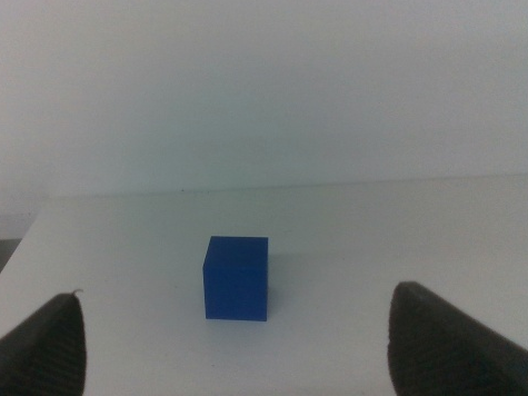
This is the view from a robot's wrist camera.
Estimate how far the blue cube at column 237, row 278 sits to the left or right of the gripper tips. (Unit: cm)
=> 1.0 centimeters right
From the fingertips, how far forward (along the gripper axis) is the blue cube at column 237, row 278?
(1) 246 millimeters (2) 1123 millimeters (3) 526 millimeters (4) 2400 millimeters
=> (1)
